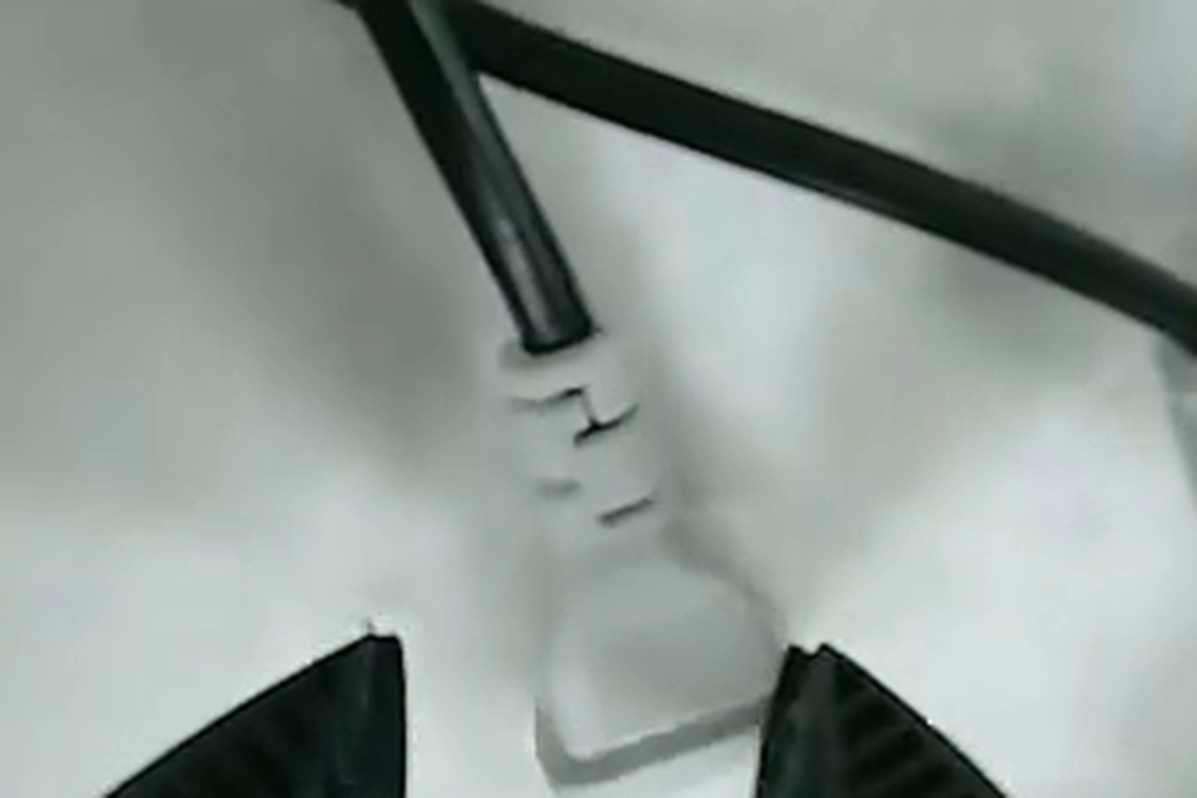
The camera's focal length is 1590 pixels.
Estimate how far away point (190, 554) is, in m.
0.136
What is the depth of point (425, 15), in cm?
10.7
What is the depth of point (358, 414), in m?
0.128
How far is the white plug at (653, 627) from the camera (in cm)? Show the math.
Actual size ≈ 3.4 cm
Edges: (629, 373), (668, 784)
Size in pixels = √((668 − 629)² + (784 − 373)²) = 413 px
Distance = focal length × actual size ÷ size in pixels = 1590 × 3.4 ÷ 413 = 13.1 cm
